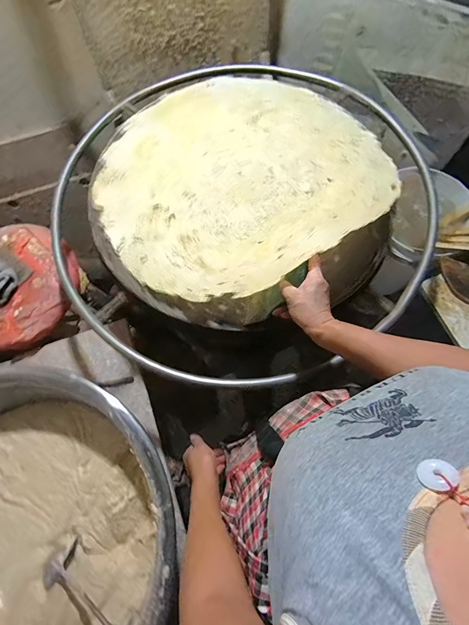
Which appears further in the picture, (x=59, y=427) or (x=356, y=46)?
(x=356, y=46)

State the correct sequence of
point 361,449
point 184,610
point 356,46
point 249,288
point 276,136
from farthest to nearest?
point 356,46
point 276,136
point 249,288
point 184,610
point 361,449

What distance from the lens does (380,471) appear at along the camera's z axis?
0.750ft

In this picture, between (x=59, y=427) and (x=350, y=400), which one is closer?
(x=350, y=400)

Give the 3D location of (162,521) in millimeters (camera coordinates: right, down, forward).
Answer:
(-117, 337, 507)

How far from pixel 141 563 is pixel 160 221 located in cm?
66.8

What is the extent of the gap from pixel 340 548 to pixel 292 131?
0.759 m

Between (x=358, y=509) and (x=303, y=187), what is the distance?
0.604 metres

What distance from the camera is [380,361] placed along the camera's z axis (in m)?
0.426

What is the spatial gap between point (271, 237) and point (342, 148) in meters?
0.299

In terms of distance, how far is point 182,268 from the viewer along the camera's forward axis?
599mm

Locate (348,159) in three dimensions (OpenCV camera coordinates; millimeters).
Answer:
(245, -330, 675)

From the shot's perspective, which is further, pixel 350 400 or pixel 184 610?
pixel 184 610

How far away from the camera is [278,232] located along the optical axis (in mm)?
579

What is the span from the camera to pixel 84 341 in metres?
0.787

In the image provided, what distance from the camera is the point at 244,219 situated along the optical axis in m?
0.640

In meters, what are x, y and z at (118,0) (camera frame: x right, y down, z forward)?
(-0.270, -0.728, 0.734)

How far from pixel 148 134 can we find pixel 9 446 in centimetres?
74.1

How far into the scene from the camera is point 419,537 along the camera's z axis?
0.184m

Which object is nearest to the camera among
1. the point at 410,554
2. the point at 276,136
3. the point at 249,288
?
the point at 410,554

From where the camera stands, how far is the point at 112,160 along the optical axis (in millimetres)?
690

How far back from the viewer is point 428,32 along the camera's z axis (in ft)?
2.431

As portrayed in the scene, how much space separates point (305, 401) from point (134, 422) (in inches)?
12.11
